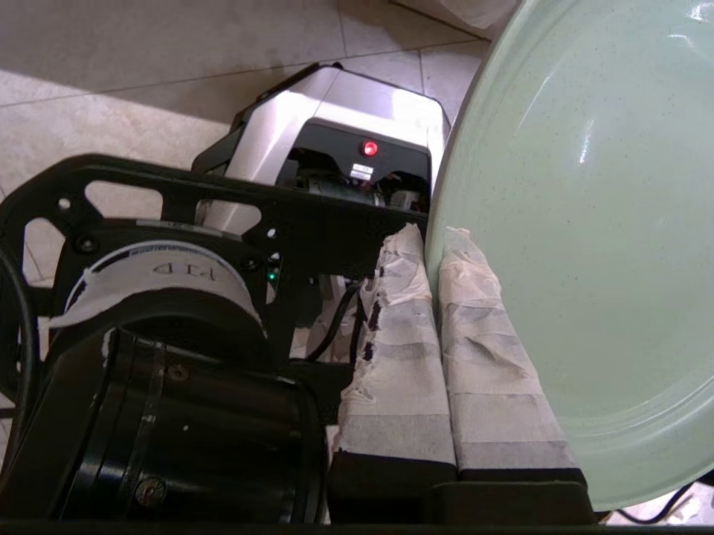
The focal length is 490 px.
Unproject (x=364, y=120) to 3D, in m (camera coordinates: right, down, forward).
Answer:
(0.016, -0.267, 0.882)

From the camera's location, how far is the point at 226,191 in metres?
0.27

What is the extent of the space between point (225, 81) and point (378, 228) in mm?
850

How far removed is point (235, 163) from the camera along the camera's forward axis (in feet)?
2.80

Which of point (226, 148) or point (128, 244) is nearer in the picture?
point (128, 244)

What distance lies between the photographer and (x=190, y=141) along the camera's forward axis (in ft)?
3.41

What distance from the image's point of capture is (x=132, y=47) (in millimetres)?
953

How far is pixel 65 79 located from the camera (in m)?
0.95

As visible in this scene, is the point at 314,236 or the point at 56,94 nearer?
the point at 314,236

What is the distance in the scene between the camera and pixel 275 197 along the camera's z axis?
27.7 centimetres

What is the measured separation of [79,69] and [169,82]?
15.8 centimetres

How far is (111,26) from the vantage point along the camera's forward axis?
93.4 cm

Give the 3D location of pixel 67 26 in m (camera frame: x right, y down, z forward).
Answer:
(-0.527, -0.441, 0.917)

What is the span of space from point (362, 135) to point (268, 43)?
0.32 metres

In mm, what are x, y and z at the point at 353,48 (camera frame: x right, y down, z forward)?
(-5, -478, 1061)

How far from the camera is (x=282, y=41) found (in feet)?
3.34

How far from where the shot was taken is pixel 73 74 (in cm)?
94.5

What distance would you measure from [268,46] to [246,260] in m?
0.87

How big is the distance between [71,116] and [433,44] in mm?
775

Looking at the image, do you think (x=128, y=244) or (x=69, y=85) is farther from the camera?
(x=69, y=85)

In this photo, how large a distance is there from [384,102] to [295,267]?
2.201 ft
